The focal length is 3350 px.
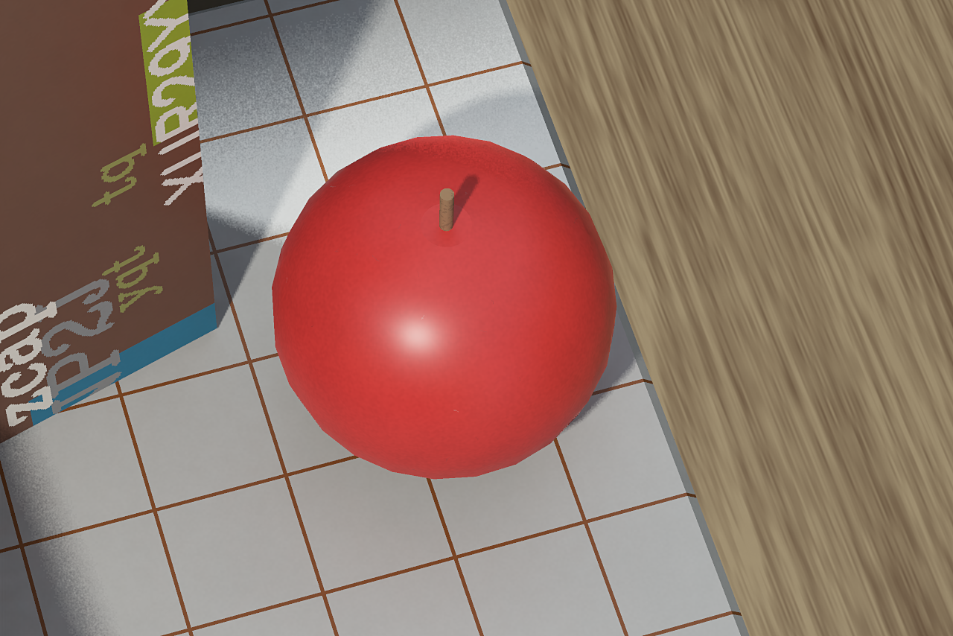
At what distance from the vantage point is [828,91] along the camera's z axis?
1.719 meters

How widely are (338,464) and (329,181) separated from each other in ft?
0.183

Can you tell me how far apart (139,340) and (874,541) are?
100.2 cm

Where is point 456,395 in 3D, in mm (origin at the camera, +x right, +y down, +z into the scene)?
(-3, 13, 586)

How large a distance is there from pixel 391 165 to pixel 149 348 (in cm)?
6.6

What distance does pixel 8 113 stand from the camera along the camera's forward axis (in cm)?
54.3

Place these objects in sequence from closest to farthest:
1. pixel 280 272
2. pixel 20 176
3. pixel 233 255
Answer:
1. pixel 20 176
2. pixel 280 272
3. pixel 233 255

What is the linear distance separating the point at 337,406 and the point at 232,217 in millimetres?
73

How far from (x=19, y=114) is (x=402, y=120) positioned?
0.445 ft

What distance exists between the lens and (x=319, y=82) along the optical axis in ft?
2.202

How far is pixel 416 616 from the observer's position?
614 millimetres

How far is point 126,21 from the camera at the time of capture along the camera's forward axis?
542mm

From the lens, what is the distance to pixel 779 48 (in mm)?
1732

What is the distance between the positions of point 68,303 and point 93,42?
0.246 feet

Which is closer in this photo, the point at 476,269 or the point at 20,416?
the point at 476,269

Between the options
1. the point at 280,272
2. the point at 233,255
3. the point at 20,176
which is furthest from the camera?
the point at 233,255

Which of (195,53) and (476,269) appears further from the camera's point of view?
(195,53)

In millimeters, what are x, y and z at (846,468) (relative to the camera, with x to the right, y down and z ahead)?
(178, 72, 1612)

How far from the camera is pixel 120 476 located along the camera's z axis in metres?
0.627

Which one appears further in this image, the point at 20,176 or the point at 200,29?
the point at 200,29

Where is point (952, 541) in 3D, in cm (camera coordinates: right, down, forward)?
(22.6, 10.6, 159.4)

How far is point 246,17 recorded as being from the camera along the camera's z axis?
679 millimetres

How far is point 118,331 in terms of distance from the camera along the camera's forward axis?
621mm
